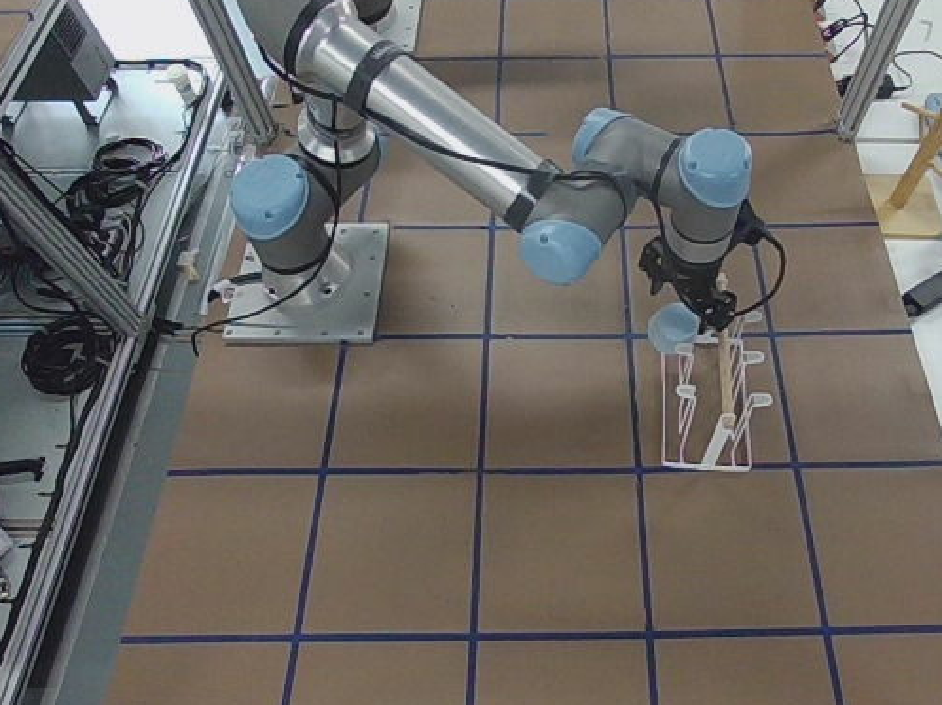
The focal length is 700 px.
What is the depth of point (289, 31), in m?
0.67
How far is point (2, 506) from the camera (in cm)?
169.7
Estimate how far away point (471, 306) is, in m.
1.21
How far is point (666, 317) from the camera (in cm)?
101.2
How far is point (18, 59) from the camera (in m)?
1.53
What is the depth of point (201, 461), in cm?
106.8
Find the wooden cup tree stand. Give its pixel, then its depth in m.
(918, 205), 1.400 m
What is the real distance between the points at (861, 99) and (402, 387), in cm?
100.5
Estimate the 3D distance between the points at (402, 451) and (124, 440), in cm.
131.0
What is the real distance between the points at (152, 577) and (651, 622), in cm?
69.8
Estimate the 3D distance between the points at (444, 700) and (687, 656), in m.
0.32
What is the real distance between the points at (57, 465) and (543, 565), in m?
1.47
